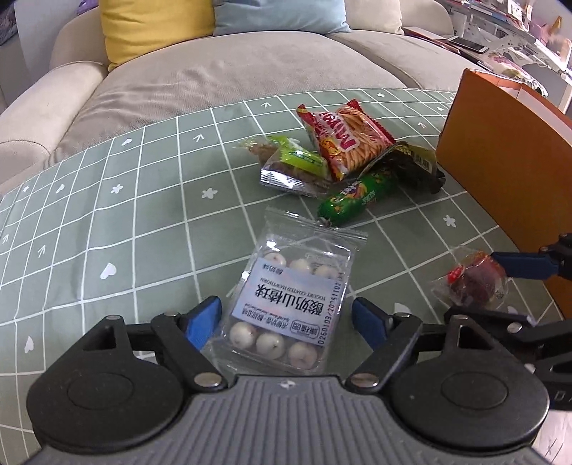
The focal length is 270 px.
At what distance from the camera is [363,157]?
214 millimetres

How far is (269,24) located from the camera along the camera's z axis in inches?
24.46

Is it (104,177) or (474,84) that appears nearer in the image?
(474,84)

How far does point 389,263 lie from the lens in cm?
18.2

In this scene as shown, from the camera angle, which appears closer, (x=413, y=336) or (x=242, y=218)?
(x=413, y=336)

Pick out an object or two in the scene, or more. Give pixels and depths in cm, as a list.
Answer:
- green checked worktop (143, 222): 20.3 cm

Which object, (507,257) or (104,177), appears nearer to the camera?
(507,257)

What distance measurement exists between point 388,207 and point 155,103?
0.386 metres

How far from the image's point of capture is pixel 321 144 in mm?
216

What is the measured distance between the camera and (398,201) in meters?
0.219

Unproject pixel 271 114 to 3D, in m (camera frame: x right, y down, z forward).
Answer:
(-0.020, -0.157, 0.309)

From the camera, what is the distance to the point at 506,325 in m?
0.093

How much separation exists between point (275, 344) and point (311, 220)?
92 mm

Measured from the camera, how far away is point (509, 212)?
191 millimetres

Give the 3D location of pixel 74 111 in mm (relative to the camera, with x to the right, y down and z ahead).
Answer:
(-505, -304, 426)

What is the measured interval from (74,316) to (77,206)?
130mm

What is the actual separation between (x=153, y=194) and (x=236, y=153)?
9.3 cm

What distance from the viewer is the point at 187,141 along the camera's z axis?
0.274 metres
